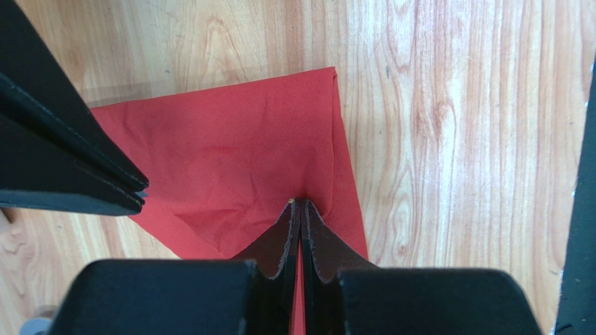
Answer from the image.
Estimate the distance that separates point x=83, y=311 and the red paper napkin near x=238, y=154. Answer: About 13.5 centimetres.
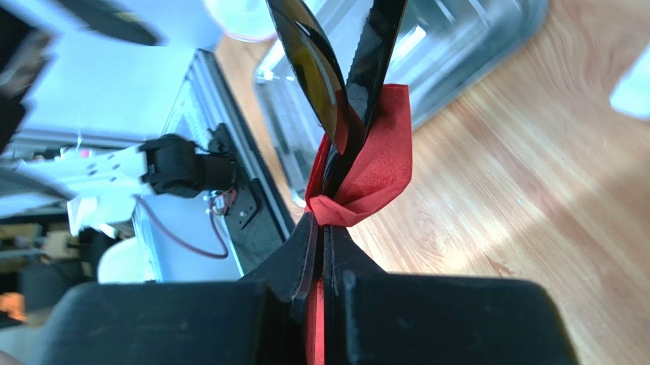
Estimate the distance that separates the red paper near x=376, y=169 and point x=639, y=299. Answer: About 23.3 centimetres.
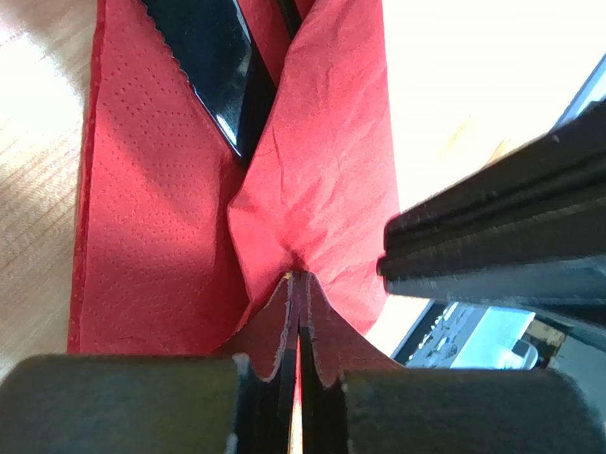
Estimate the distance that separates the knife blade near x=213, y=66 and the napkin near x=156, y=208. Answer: About 3.6 centimetres.
